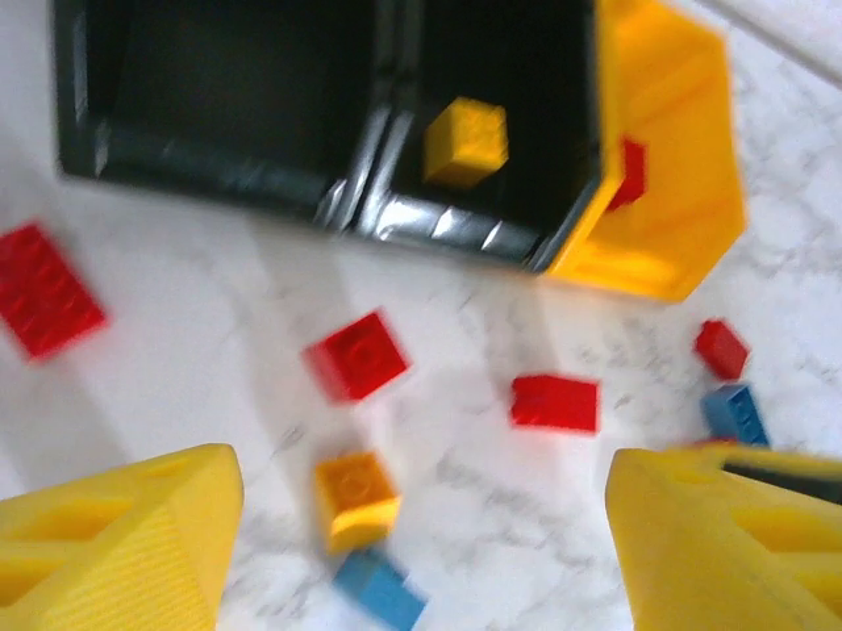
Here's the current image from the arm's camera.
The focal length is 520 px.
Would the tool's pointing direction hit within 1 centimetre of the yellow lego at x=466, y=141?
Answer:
no
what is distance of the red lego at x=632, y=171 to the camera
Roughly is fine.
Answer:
35 centimetres
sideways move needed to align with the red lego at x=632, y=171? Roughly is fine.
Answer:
14 centimetres to the right
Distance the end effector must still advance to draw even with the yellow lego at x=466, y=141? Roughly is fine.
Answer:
22 centimetres
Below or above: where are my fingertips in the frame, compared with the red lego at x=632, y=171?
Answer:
below
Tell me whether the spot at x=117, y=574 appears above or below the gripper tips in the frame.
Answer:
below
